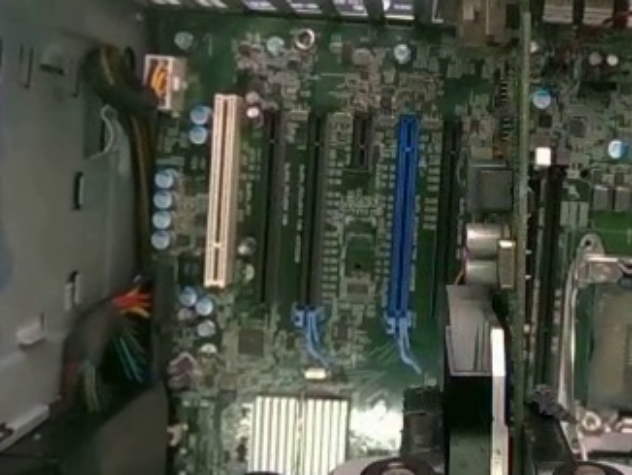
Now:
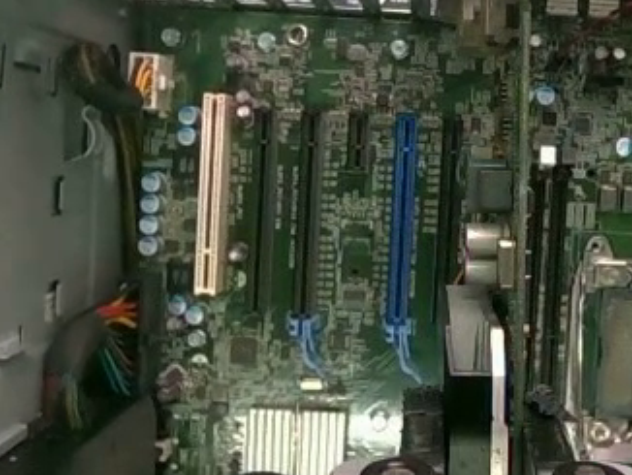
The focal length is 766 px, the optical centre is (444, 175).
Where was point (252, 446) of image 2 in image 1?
[259, 432]
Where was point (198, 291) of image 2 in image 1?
[208, 284]
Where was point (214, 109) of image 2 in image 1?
[225, 110]
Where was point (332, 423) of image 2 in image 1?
[335, 411]
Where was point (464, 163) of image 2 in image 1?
[464, 164]
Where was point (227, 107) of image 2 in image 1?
[238, 108]
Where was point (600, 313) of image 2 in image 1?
[591, 307]
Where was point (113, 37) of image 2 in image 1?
[129, 41]
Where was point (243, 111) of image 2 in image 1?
[252, 112]
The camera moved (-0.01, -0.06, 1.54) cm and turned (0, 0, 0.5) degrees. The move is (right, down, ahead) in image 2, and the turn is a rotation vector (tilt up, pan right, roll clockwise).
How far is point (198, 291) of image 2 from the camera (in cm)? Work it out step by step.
In image 1: (208, 284)
Lens distortion: small
Without the rotation = (208, 284) rotated by (0, 0, -0.5) degrees = (209, 286)
Disparity in x = 209 − 198 = 11 px
Pixels from centre = 209 − 444 = -235 px
Depth = (focal length × move right − pixels from centre × move ahead) ÷ disparity = (766 × (-0.01) − (-235) × 1.54) ÷ 11 = (-7.66 − (-361.9)) ÷ 11 = 354.24 ÷ 11 = 32.2 cm
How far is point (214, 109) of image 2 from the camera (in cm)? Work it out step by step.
In image 1: (225, 110)
Lens distortion: small
Without the rotation = (225, 110) rotated by (0, 0, -0.5) degrees = (224, 112)
Disparity in x = 224 − 214 = 10 px
Pixels from centre = 224 − 444 = -220 px
Depth = (focal length × move right − pixels from centre × move ahead) ÷ disparity = (766 × (-0.01) − (-220) × 1.54) ÷ 10 = (-7.66 − (-338.8)) ÷ 10 = 331.14 ÷ 10 = 33.1 cm
